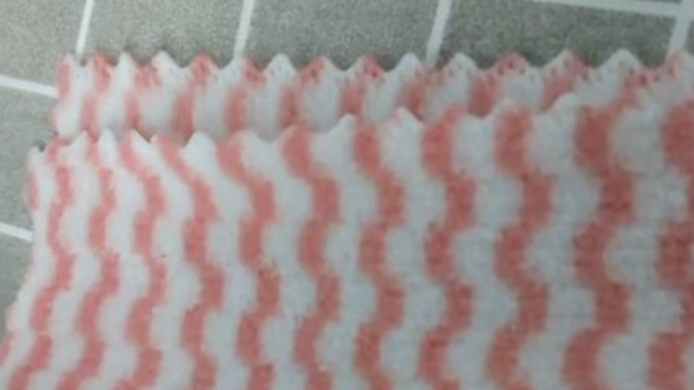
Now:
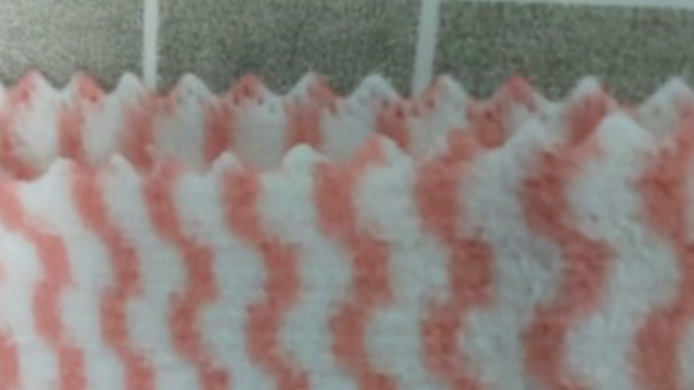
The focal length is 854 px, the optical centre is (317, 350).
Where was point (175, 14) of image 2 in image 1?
[464, 11]
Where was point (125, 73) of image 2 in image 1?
[408, 54]
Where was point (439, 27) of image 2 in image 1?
[688, 39]
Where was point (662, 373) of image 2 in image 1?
out of view
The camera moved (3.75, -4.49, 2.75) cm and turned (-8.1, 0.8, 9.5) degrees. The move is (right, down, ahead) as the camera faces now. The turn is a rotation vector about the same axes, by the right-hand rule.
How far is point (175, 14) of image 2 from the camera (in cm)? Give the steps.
In image 1: (464, 11)
Lens distortion: small
With the camera's turn undone = (464, 11) rotated by (8.1, -0.8, -9.5) degrees = (390, -157)
Shift in x = 390 - 175 = 215 px
Pixels from centre = 390 - 317 = 73 px
Depth = (focal length · move right - pixels from centre · move ahead) / shift = (854 · 3.75 - 73 · 2.75) / 215 = (3202.5 - 200.75) / 215 = 3001.75 / 215 = 14.0 cm
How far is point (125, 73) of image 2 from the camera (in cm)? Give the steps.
In image 1: (408, 54)
Lens distortion: small
With the camera's turn undone = (408, 54) rotated by (8.1, -0.8, -9.5) degrees = (338, -99)
Shift in x = 338 - 125 = 213 px
Pixels from centre = 338 - 317 = 21 px
Depth = (focal length · move right - pixels from centre · move ahead) / shift = (854 · 3.75 - 21 · 2.75) / 213 = (3202.5 - 57.75) / 213 = 3144.75 / 213 = 14.8 cm
